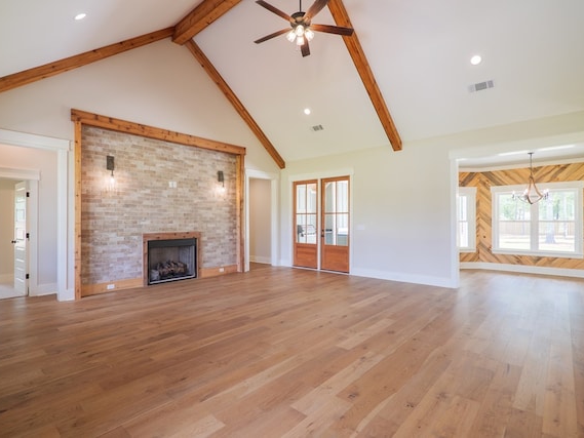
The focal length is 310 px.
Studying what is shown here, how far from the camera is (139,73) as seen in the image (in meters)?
5.65

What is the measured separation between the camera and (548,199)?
7.88 m

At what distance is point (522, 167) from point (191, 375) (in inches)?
358

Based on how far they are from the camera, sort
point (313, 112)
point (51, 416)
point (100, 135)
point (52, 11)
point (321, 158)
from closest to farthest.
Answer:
1. point (51, 416)
2. point (52, 11)
3. point (100, 135)
4. point (313, 112)
5. point (321, 158)

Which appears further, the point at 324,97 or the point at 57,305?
the point at 324,97

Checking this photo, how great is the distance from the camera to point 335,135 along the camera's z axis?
7.13 metres

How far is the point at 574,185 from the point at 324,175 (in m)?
5.76

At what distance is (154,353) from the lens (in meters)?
2.89

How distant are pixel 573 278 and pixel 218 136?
28.5ft

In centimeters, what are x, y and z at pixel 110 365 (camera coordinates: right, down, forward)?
(-158, 127, 263)

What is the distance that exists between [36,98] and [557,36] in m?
7.29

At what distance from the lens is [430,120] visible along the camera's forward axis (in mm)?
5909

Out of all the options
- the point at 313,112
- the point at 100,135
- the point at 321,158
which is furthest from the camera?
the point at 321,158

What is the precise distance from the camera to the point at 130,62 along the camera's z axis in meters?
5.54

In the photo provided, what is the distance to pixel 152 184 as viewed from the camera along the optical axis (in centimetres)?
604

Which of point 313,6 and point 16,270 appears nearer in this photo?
point 313,6

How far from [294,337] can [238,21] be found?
533 cm

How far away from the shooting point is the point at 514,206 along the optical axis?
8356 mm

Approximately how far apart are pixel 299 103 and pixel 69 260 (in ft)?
17.0

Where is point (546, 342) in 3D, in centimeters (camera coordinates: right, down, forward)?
(267, 129, 335)

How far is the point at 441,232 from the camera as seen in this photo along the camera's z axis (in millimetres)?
6076

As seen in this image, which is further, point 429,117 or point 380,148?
point 380,148

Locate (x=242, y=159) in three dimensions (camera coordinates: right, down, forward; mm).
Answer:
(-1228, -1476, 7625)
